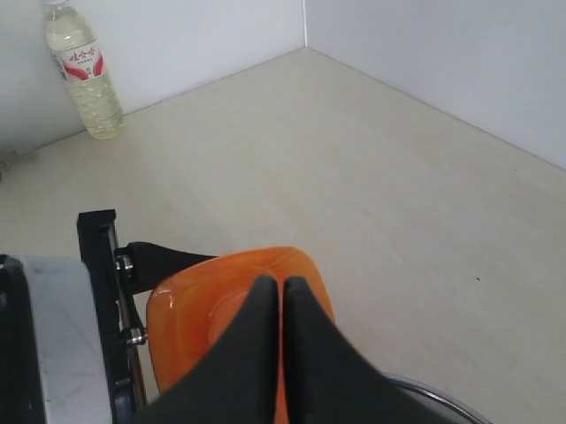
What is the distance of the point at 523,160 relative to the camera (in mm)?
607

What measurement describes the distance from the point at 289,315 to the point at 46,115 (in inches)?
28.95

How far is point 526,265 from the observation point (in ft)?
1.53

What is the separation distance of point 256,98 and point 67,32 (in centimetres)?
33.0

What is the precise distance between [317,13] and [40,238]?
0.63 metres

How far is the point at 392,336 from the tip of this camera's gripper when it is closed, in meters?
0.33

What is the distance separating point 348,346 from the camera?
8.3 cm

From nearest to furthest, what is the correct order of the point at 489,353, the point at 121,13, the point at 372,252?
the point at 489,353, the point at 372,252, the point at 121,13

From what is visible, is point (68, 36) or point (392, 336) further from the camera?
point (68, 36)

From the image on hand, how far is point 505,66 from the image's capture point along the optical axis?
567mm

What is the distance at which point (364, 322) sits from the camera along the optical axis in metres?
0.43

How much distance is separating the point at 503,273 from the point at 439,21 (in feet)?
1.20

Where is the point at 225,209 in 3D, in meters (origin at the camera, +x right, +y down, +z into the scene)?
(-0.074, 0.022, 0.578)

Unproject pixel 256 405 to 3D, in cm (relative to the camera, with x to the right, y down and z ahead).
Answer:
(-0.4, 3.0, 6.2)

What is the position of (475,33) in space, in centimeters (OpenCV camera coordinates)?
(25.5, -21.2, 58.1)

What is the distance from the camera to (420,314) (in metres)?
0.43

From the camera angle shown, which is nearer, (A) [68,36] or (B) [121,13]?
(A) [68,36]

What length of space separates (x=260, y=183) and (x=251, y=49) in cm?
36.5

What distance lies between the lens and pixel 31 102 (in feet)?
2.24

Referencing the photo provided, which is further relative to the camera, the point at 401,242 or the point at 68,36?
the point at 68,36

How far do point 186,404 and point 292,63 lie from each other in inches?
36.37

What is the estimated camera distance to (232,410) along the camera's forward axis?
0.200ft

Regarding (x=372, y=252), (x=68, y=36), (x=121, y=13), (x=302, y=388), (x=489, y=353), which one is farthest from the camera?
(x=121, y=13)

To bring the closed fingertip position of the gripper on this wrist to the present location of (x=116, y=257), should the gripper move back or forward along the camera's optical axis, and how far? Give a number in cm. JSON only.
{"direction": "forward", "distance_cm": 12.7}

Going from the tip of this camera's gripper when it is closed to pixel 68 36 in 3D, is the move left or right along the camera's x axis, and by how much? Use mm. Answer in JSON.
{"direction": "left", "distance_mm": 294}

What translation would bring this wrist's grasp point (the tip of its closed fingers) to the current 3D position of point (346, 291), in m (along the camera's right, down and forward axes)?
(0.068, 0.071, 0.340)

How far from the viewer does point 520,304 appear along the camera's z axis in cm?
43.1
